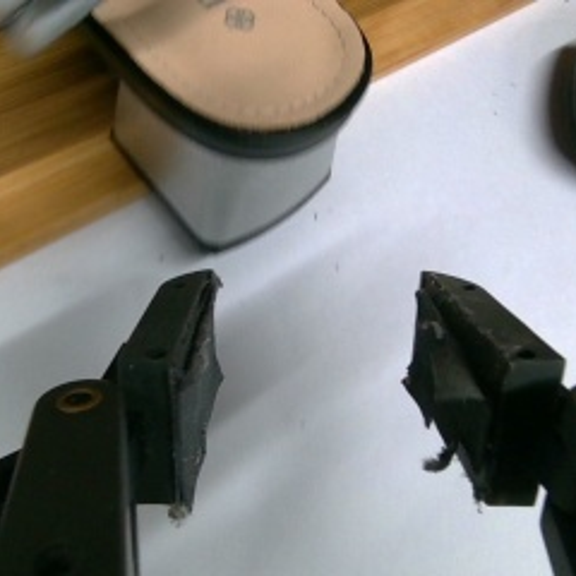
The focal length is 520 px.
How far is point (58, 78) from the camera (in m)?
0.16
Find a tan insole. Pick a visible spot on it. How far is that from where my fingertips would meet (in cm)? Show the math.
Where the fingertips would meet: at (318, 322), depth ~ 11.4 cm
Tan insole: at (258, 61), depth ~ 11.3 cm
Ahead = object depth - fingertip depth = 11.3 - 11.4 = -0.1 cm
Right of the fingertips ~ -1.3 cm
Down from the fingertips ~ -5.7 cm
Straight-line distance = sqrt(ahead**2 + right**2 + down**2) = sqrt((-0.1)**2 + (-1.3)**2 + (-5.7)**2) = 5.8 cm
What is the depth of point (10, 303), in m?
0.14
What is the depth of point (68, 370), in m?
0.14
